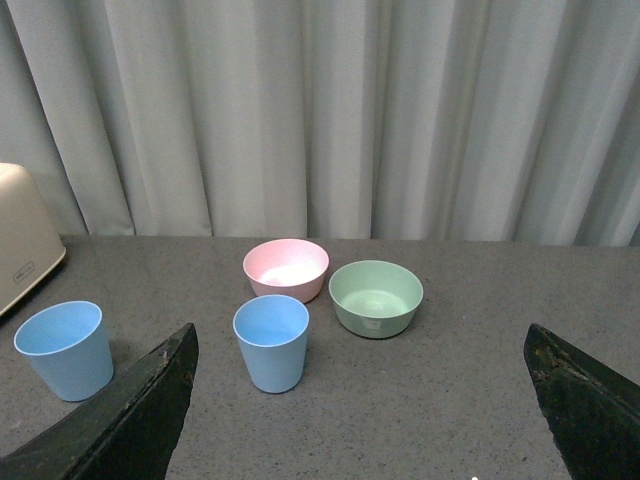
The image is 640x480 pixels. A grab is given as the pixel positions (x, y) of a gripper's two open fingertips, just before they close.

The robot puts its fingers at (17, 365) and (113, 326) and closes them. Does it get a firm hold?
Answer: Yes

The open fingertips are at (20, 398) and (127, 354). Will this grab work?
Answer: No

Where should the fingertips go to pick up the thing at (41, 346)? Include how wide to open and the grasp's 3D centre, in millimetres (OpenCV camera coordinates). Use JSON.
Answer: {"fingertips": [[15, 366], [113, 325]], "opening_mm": 90, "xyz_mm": [-258, 102, 404]}

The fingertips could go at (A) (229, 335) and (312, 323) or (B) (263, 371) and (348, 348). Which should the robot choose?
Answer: A

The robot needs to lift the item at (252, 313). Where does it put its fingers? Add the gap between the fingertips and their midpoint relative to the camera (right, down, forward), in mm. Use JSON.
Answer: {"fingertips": [[229, 344], [316, 335]], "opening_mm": 90, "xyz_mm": [-49, 98, 412]}

